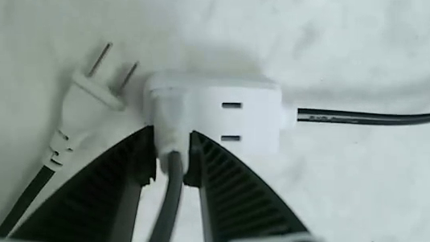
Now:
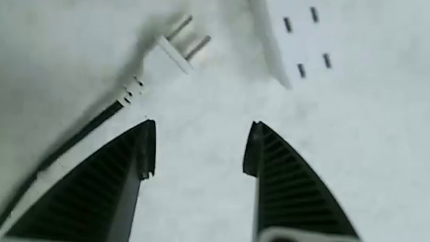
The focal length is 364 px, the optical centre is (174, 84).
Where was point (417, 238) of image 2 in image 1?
out of view
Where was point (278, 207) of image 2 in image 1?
on the gripper
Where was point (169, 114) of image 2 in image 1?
hidden
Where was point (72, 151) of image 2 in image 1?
hidden
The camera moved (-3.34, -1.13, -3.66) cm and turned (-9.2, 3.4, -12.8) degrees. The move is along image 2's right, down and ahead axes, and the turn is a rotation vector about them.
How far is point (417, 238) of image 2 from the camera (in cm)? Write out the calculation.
Same point in image 1: out of view, so can't triangulate
Estimated depth ≈ 21.5 cm
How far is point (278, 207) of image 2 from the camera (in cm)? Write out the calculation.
Same point in image 1: it moves with the camera, so can't triangulate
Estimated depth ≈ 9.0 cm
